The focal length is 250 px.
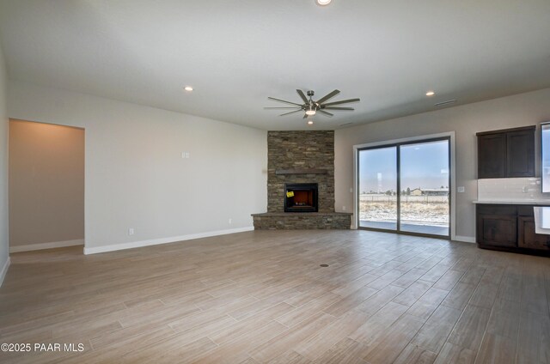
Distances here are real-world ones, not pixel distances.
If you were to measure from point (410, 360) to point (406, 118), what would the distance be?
5.95 metres

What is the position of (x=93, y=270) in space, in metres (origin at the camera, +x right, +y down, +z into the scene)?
(-2.73, 1.33, 3.69)

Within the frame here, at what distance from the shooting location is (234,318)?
2.30 meters

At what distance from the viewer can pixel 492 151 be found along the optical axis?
502cm

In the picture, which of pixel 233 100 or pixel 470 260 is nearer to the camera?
pixel 470 260

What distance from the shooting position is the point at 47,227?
5.27 metres

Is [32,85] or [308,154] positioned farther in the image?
[308,154]

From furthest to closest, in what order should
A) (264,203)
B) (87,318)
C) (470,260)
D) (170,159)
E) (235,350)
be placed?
1. (264,203)
2. (170,159)
3. (470,260)
4. (87,318)
5. (235,350)

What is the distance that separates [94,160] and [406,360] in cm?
562

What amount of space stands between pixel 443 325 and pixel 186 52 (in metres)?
4.12

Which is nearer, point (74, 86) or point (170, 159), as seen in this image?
point (74, 86)

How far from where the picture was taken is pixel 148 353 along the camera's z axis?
71.4 inches

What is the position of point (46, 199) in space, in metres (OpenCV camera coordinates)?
(-4.91, 0.38, 5.29)

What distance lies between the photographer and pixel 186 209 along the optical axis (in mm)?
5996

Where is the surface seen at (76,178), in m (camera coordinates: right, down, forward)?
(-4.56, -0.07, 5.67)

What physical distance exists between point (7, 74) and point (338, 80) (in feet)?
17.0

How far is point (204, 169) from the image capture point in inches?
250

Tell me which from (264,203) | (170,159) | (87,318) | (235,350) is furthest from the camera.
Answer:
(264,203)

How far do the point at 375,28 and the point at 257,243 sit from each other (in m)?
4.37

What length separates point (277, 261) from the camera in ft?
13.4

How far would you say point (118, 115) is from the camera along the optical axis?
16.6 ft

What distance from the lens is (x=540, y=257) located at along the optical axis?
422cm

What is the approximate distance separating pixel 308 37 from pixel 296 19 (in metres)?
0.35
